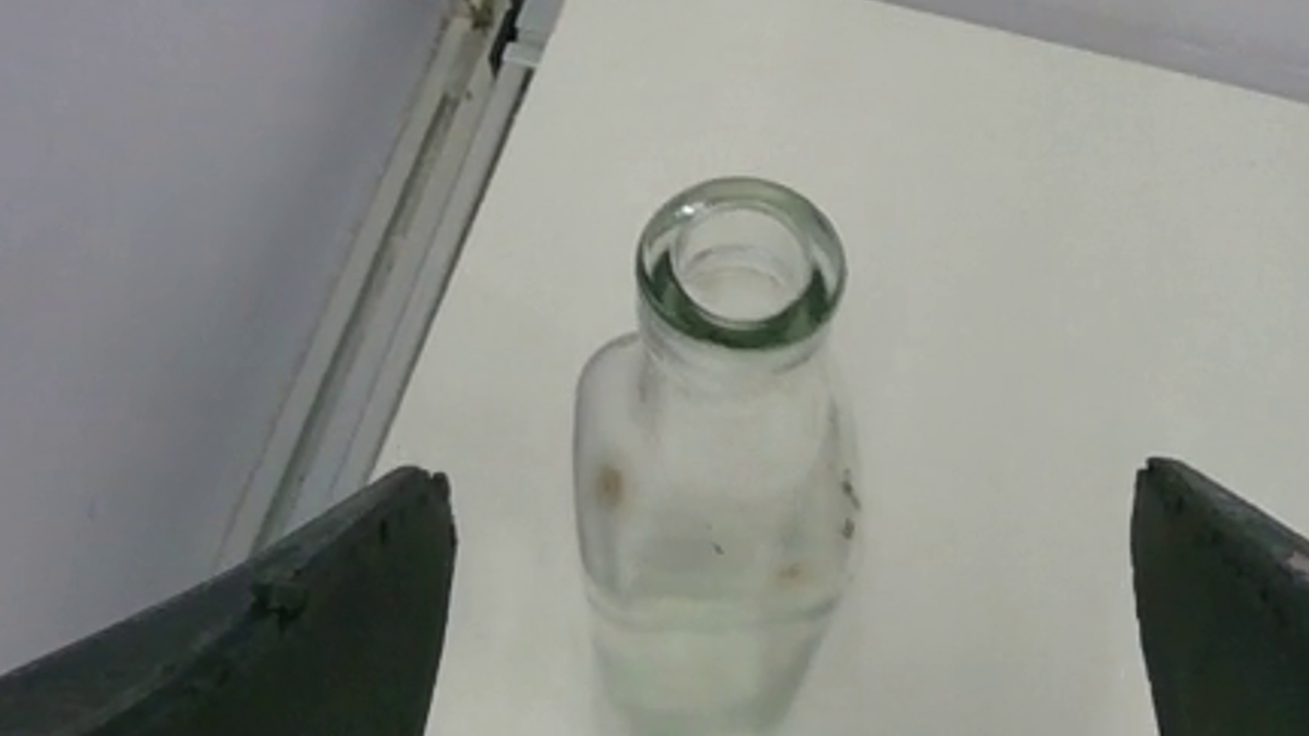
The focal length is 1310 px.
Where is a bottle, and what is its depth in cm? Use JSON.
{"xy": [707, 437], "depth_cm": 21.1}
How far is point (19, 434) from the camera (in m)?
0.327
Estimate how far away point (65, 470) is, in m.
0.352
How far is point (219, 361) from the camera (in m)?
0.429
